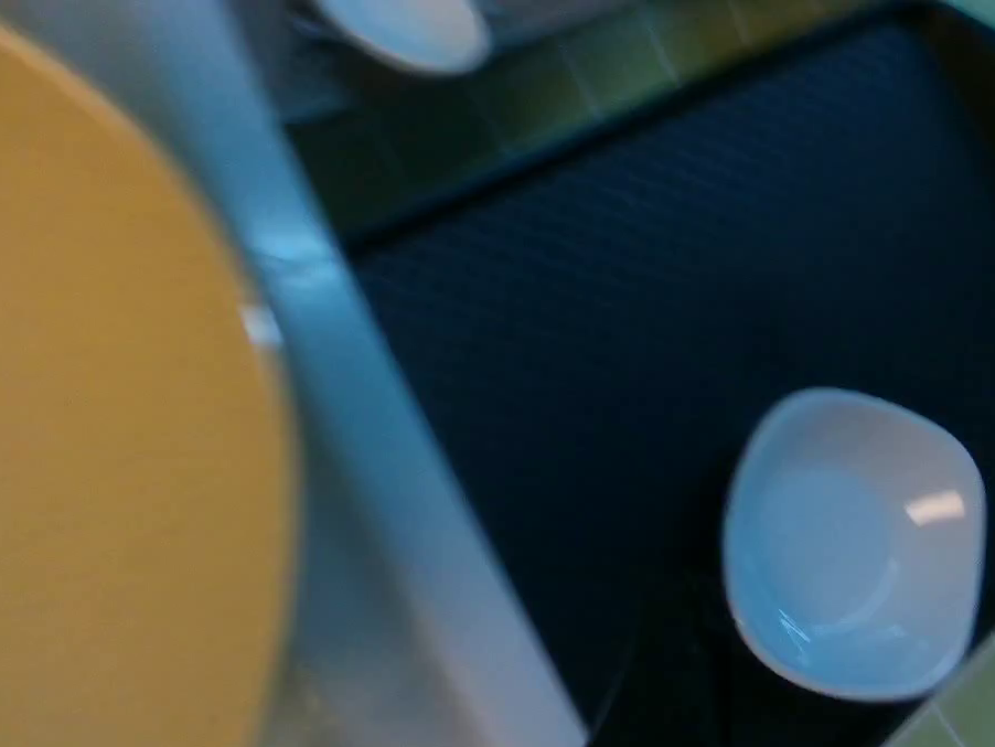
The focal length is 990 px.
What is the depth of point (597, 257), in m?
0.440
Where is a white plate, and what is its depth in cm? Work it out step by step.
Location: (857, 505)
Opposite edges: (833, 695), (872, 397)
Apparent size = sqrt((872 - 833)^2 + (695 - 397)^2) = 301 px
True size ≈ 13.2 cm
Depth = focal length * true size / apparent size = 990 * 13.2 / 301 = 43.4 cm
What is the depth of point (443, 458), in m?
0.390
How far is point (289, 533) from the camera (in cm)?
20.7
